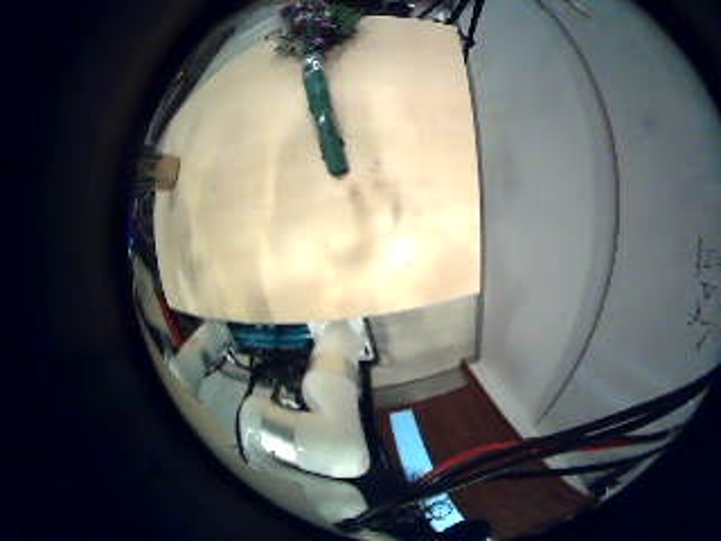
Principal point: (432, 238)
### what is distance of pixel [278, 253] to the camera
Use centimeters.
25.0 cm

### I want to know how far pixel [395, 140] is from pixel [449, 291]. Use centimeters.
34.5 cm

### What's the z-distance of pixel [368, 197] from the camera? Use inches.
11.7 in

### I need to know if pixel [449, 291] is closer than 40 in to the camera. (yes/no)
yes

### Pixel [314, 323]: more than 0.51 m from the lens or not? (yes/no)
no

